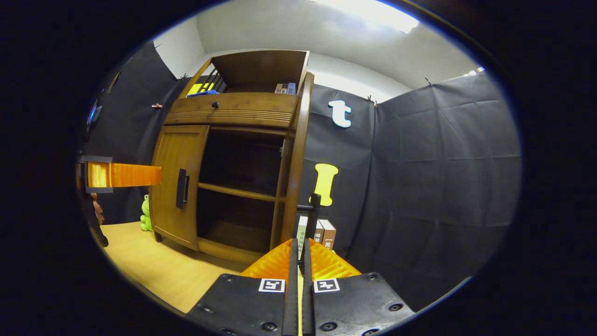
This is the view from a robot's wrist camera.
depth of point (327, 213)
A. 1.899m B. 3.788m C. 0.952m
C
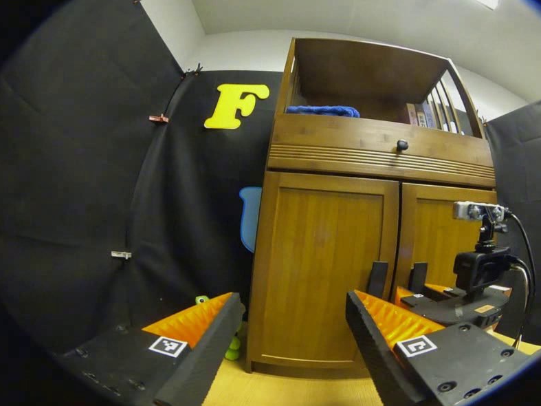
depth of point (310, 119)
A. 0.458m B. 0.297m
A
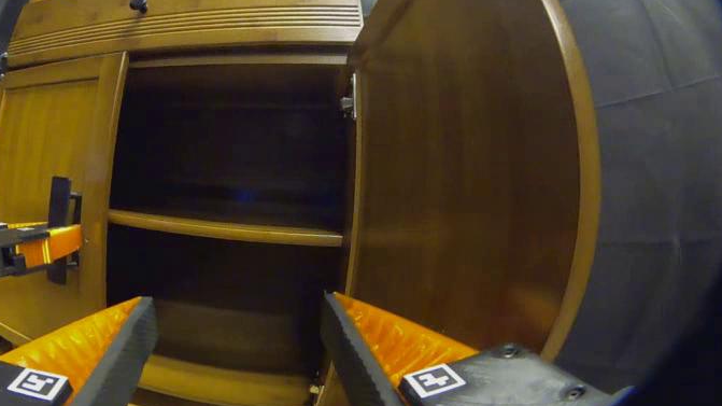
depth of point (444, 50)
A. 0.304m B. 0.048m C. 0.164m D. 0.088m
C
